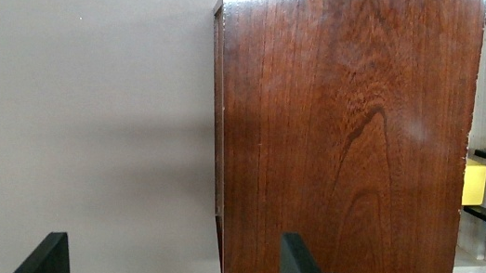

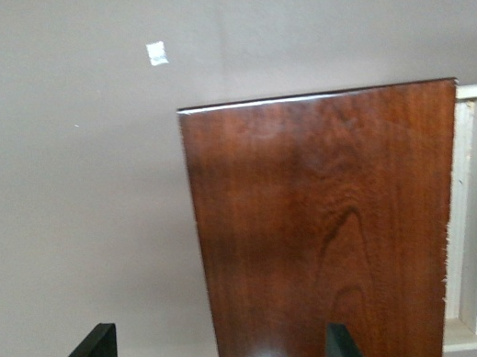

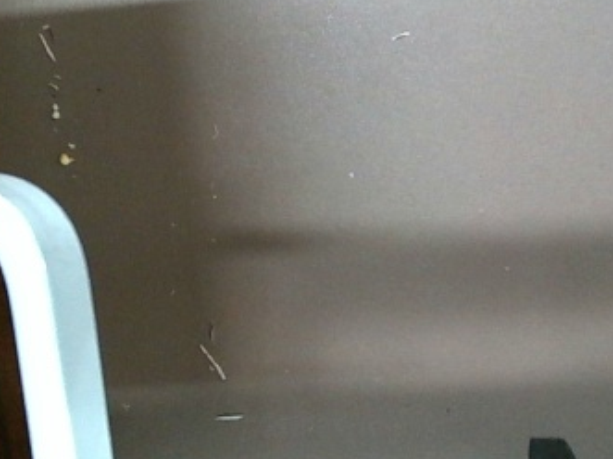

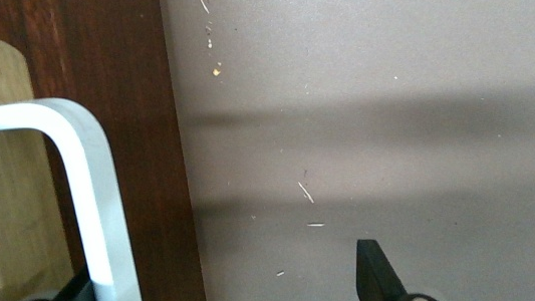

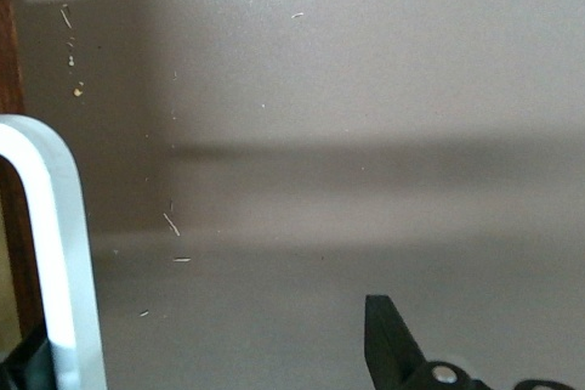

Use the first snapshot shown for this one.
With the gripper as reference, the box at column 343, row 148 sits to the right.
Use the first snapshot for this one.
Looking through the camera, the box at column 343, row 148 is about 0.368 m away.
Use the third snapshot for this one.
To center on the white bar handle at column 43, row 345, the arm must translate left.
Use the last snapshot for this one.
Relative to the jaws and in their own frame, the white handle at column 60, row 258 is 0.037 m to the left, 0.035 m up and 0.047 m back.
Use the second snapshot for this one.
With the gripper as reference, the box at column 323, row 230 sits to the right.
